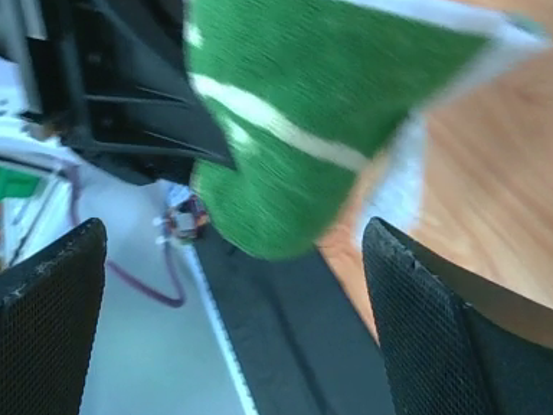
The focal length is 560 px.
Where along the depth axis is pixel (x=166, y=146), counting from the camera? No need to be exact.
23 cm
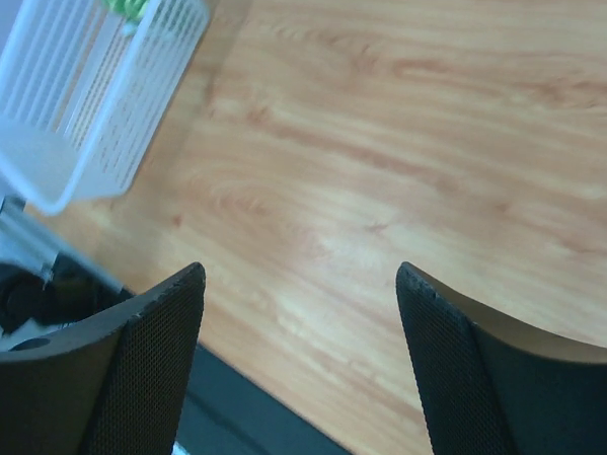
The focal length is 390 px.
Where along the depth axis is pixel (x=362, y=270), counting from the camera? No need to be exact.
38 cm
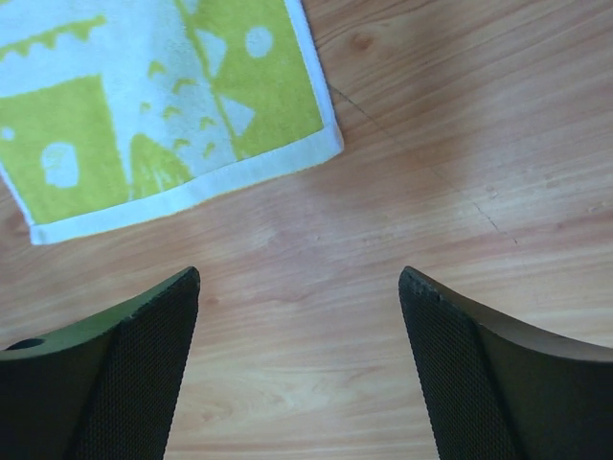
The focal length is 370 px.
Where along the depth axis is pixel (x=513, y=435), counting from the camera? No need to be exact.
7 cm
